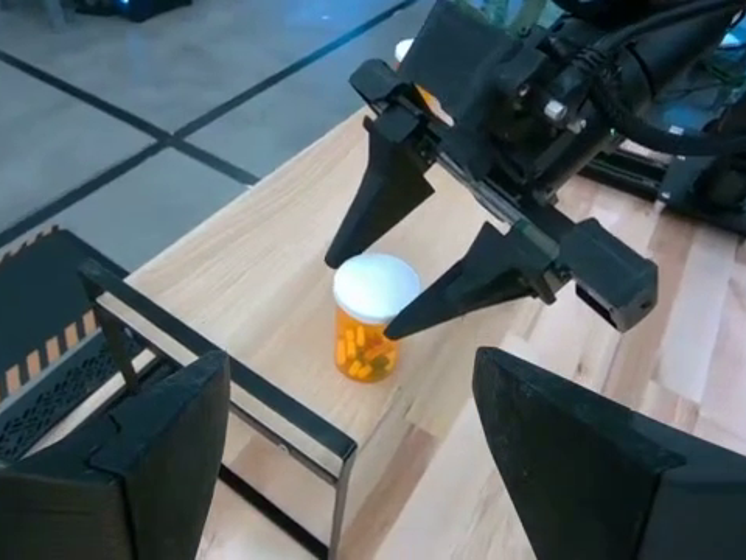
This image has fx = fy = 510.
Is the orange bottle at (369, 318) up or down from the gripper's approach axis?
Down.
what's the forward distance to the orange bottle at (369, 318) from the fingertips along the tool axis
Roughly 13.5 centimeters.
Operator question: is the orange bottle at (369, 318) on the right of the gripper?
Yes.
